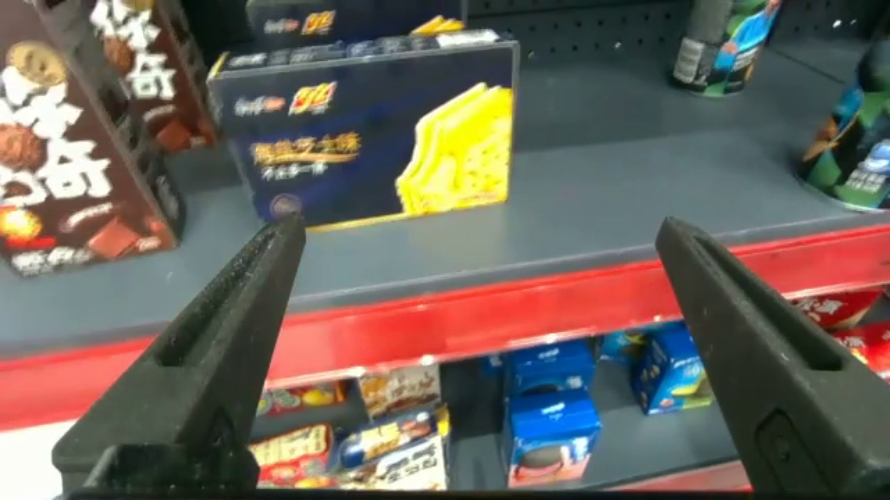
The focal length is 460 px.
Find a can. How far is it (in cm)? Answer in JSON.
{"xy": [730, 22], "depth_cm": 38.1}
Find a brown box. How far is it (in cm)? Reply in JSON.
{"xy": [91, 203], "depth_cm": 25.3}
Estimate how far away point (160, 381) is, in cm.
7.2
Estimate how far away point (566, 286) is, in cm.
27.3
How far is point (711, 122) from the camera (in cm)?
39.7
